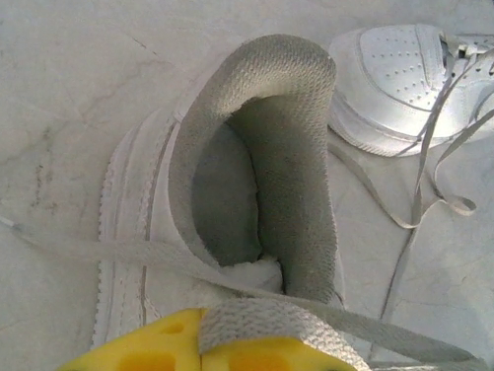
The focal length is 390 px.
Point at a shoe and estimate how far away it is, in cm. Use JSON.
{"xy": [394, 69], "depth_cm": 28.3}
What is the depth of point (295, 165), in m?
0.159
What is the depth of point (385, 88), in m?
0.283
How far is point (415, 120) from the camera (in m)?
0.307
